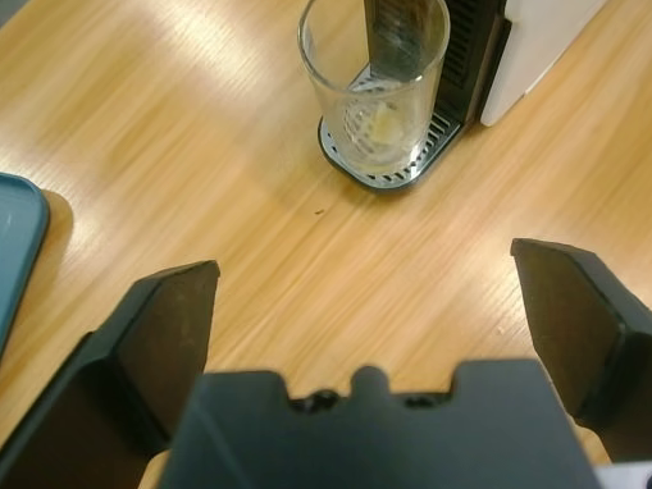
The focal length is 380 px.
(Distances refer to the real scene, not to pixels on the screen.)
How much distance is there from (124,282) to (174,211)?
0.210 feet

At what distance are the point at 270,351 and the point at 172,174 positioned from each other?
16.1cm

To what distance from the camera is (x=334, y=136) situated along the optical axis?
0.24 meters

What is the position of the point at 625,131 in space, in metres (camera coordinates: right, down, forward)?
(0.218, -0.084, 0.266)

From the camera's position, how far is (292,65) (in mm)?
331

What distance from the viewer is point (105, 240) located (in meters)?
0.31

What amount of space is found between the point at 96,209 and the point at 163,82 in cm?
11.8

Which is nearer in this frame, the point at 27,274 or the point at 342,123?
the point at 342,123

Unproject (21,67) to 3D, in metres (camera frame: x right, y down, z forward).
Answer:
(-0.270, -0.156, 0.380)

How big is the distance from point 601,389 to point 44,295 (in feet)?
1.18

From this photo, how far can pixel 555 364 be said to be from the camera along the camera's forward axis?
3.45 inches

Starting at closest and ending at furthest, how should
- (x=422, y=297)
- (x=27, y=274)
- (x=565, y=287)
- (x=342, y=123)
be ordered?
(x=565, y=287), (x=342, y=123), (x=422, y=297), (x=27, y=274)

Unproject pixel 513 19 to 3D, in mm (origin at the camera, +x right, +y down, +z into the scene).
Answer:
(88, -105, 183)

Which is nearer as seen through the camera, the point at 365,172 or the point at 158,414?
the point at 158,414

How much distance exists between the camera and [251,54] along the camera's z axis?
0.34m

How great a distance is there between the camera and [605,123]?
0.886 feet

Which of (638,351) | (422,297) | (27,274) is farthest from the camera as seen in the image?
(27,274)

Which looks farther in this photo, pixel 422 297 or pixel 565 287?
pixel 422 297

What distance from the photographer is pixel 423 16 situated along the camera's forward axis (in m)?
0.20

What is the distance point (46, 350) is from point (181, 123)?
0.20m

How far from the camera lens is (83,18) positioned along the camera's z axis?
1.259 ft

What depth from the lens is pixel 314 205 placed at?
29.2 centimetres

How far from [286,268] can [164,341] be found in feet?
0.62
